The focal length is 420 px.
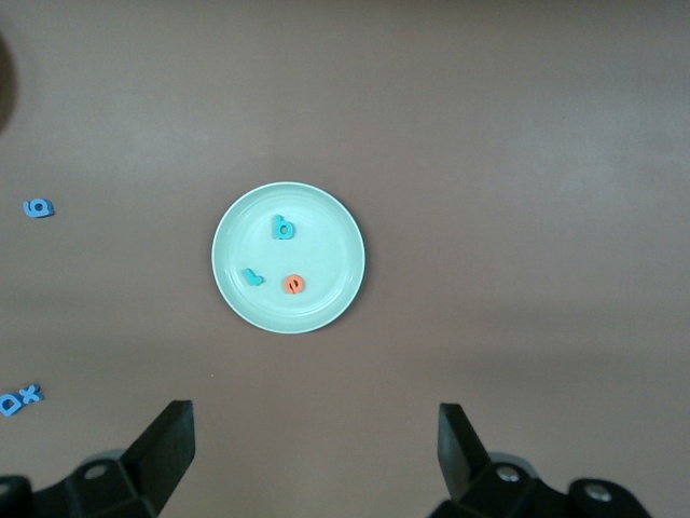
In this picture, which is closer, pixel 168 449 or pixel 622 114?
pixel 168 449

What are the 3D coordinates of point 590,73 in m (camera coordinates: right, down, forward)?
(0.309, -0.238, 0.526)

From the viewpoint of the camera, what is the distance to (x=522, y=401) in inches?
22.88

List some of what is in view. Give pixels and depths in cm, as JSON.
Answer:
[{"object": "green plate", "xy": [289, 257], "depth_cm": 55.9}]

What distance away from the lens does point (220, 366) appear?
58.8 cm

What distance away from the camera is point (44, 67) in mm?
542

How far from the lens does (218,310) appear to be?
578 mm

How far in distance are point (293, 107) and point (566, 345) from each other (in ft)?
1.601

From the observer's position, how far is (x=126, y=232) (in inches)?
22.35

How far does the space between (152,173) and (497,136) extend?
18.03 inches

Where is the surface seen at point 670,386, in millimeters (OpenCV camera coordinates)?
(446, 175, 571)

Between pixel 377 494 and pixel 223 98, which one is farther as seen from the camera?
pixel 377 494

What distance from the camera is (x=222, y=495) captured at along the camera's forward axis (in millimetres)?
615

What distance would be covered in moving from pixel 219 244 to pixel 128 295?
15.8cm

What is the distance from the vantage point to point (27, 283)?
580 mm

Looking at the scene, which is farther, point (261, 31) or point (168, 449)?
point (261, 31)

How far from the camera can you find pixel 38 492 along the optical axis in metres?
0.103

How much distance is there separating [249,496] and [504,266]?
0.496m
